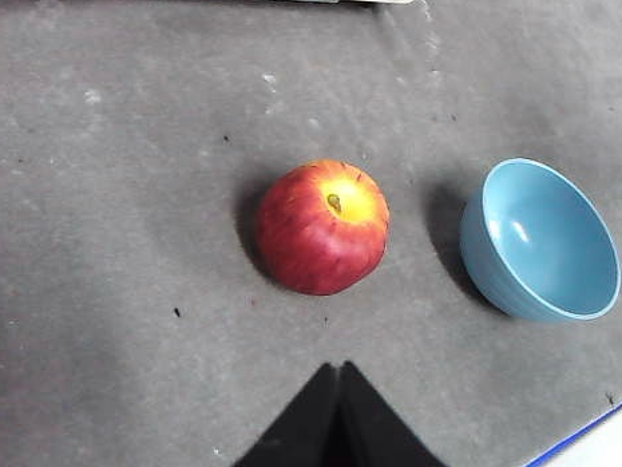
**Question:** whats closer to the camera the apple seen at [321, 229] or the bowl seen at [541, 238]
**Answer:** The apple.

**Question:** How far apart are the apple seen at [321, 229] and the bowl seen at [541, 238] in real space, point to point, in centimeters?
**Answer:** 22.8 cm.

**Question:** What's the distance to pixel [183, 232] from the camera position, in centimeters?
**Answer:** 34.5 cm.

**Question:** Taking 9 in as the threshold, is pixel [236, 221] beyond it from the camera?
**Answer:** Yes.

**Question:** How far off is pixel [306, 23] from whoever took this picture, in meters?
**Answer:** 0.481 m.

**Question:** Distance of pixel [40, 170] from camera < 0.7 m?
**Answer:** Yes.

